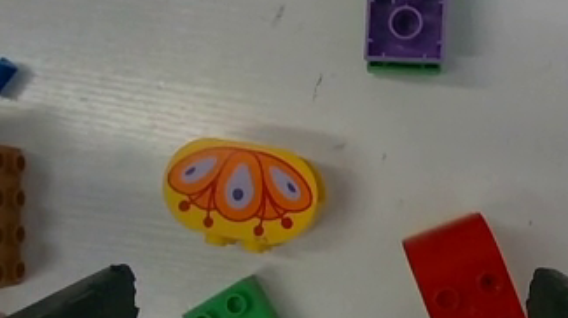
Q1. Viewing the camera frame correctly, on which side of the gripper is the red block at pixel <465, 283>, left or right?
A. right B. left
A1. A. right

Q2. In a top-bottom mirrored copy of this photo, which side shows the red block at pixel <465, 283>, left or right?
A. left B. right
A2. B. right

